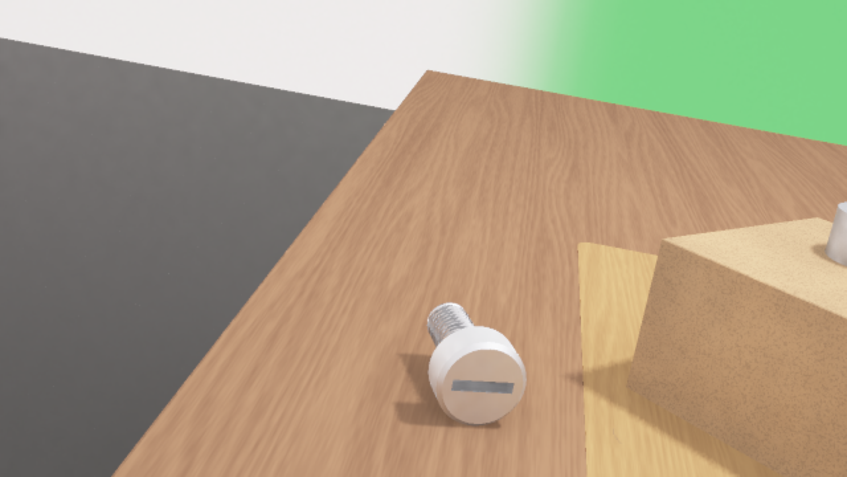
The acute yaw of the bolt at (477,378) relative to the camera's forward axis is 15°.
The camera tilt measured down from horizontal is 18°.
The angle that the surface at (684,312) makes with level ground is 90°.
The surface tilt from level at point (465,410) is 90°.
